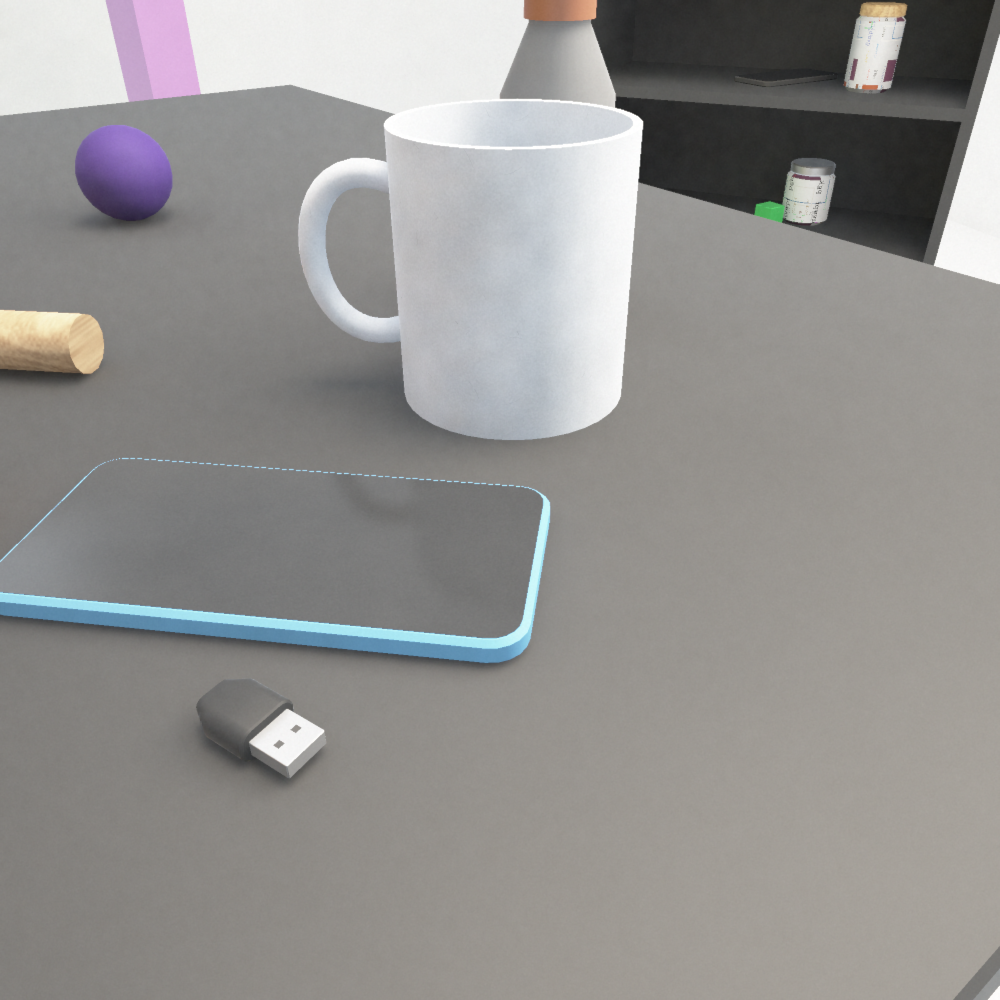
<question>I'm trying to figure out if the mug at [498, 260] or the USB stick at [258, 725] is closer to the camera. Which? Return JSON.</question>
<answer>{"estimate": "USB stick"}</answer>
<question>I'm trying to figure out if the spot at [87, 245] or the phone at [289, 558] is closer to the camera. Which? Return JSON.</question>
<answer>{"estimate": "phone at [289, 558]"}</answer>
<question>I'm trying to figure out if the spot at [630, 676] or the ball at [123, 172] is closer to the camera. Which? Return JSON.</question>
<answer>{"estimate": "spot at [630, 676]"}</answer>
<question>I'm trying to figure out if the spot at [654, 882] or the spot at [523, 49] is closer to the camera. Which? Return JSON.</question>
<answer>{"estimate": "spot at [654, 882]"}</answer>
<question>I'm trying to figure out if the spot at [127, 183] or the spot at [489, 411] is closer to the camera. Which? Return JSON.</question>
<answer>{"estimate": "spot at [489, 411]"}</answer>
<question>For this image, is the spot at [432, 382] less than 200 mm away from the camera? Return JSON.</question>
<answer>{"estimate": false}</answer>
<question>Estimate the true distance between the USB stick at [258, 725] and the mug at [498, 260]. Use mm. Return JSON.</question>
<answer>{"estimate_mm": 163}</answer>
